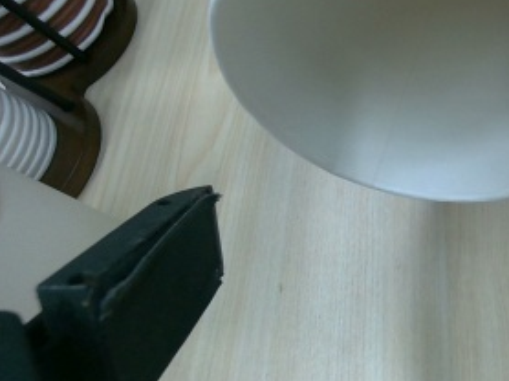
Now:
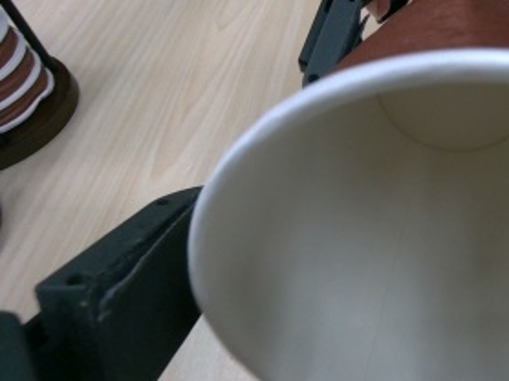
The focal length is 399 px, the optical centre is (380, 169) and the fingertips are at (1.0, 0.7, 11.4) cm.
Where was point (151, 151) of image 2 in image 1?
[205, 50]
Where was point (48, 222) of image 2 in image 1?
[135, 122]
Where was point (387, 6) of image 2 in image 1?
out of view
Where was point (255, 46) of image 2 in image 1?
out of view
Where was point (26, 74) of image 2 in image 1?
out of view
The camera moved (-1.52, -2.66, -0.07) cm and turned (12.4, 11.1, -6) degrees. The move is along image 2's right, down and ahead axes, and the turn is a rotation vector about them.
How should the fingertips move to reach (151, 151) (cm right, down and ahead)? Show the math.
In image 1: (205, 50)
Lens distortion: small
With the camera's turn undone = (205, 50) rotated by (-12.4, -11.1, 6) degrees = (125, 109)
Disparity in y = 109 - 151 = -42 px
Pixels from centre = 109 - 169 = -60 px
Depth = (focal length * move down - pixels from centre * move ahead) / disparity = (399 * (-2.66) - (-60) * (-0.07)) / (-42) = (-1061.34 - 4.2) / (-42) = -1065.54 / (-42) = 25.4 cm
Right of the camera ~ -14.7 cm
Down from the camera ~ -1.2 cm
From the fingertips = (right, down, depth) - fingertips = (-14.7, -1.2, 25.4) - (1.0, 0.7, 11.4) = (-15.7, -1.9, 14.0) cm
Would the fingertips close on that exact spot? no
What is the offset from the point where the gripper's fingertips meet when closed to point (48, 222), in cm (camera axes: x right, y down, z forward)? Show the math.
In image 1: (135, 122)
Lens distortion: small
With the camera's turn undone = (135, 122) rotated by (-12.4, -11.1, 6) degrees = (19, 175)
Disparity in y = 175 - 222 = -47 px
Pixels from centre = 175 - 169 = 6 px
Depth = (focal length * move down - pixels from centre * move ahead) / disparity = (399 * (-2.66) - 6 * (-0.07)) / (-47) = (-1061.34 - (-0.42)) / (-47) = -1060.92 / (-47) = 22.6 cm
Right of the camera ~ -19.1 cm
Down from the camera ~ 3.0 cm
From the fingertips = (right, down, depth) - fingertips = (-19.1, 3.0, 22.6) - (1.0, 0.7, 11.4) = (-20.1, 2.3, 11.2) cm
Would the fingertips close on that exact spot? no
